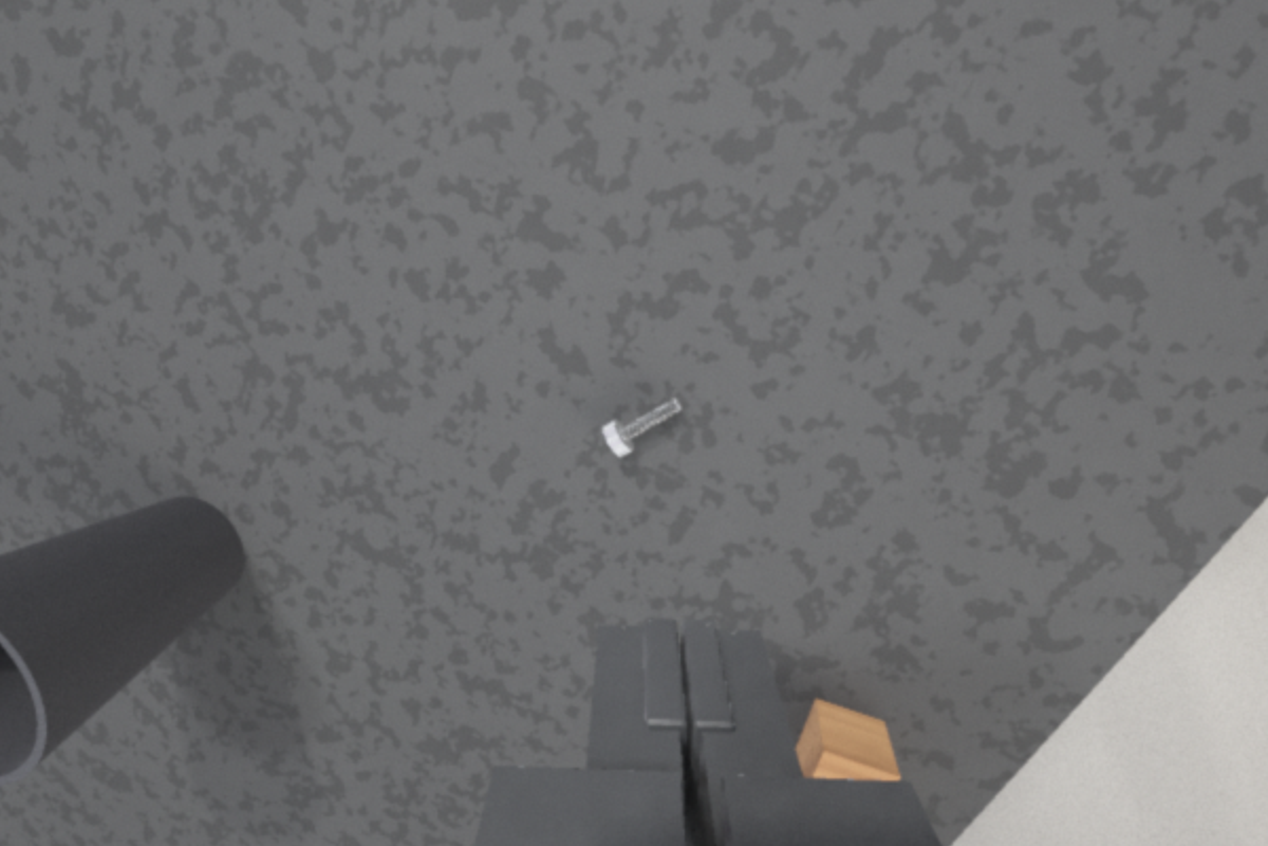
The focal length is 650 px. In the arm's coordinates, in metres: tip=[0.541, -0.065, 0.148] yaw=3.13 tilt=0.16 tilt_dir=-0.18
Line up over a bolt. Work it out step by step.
Bolt: at (639, 426)
Spot straight below the gripper: (707, 467)
Error right in the image ≈ -0.023 m
Error up in the image ≈ 0.016 m
Image right, in the arm's axes = (cos(yaw), sin(yaw)) = (cos(3.13), sin(3.13)) = (-1.000, 0.012)
Image up, in the arm's axes = (-sin(yaw), cos(yaw)) = (-0.012, -1.000)
Move = error right × image right + error up × image up = -0.023 × (-1.000, 0.012) + 0.016 × (-0.012, -1.000) = (0.023, -0.016) m
Target = tip + move = (0.541, -0.065) + (0.023, -0.016) = (0.564, -0.081) m
Distance to move = √(0.023² + (-0.016)²) = 0.028 m
Already lined up (within 0.02 m)? 0.028 ≥ 0.02, so no
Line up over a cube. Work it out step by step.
Cube: at (846, 745)
Spot straight below the gripper: (707, 467)
Error right in the image ≈ 0.053 m
Error up in the image ≈ -0.087 m
Image right, in the arm's axes = (cos(yaw), sin(yaw)) = (cos(3.13), sin(3.13)) = (-1.000, 0.012)
Image up, in the arm's axes = (-sin(yaw), cos(yaw)) = (-0.012, -1.000)
Move = error right × image right + error up × image up = 0.053 × (-1.000, 0.012) + (-0.087) × (-0.012, -1.000) = (-0.052, 0.088) m
Target = tip + move = (0.541, -0.065) + (-0.052, 0.088) = (0.489, 0.023) m
Distance to move = √((-0.052)² + 0.088²) = 0.102 m
Already lined up (within 0.02 m)? 0.102 ≥ 0.02, so no
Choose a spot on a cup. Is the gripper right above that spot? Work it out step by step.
Cup: at (70, 629)
Spot straight below the gripper: (707, 467)
Error right in the image ≈ -0.185 m
Error up in the image ≈ -0.041 m
Image right, in the arm's axes = (cos(yaw), sin(yaw)) = (cos(3.13), sin(3.13)) = (-1.000, 0.012)
Image up, in the arm's axes = (-sin(yaw), cos(yaw)) = (-0.012, -1.000)
Move = error right × image right + error up × image up = -0.185 × (-1.000, 0.012) + (-0.041) × (-0.012, -1.000) = (0.185, 0.039) m
Target = tip + move = (0.541, -0.065) + (0.185, 0.039) = (0.726, -0.026) m
Distance to move = √(0.185² + 0.039²) = 0.189 m
Lined up (within 0.02 m)? 0.189 ≥ 0.02, so no
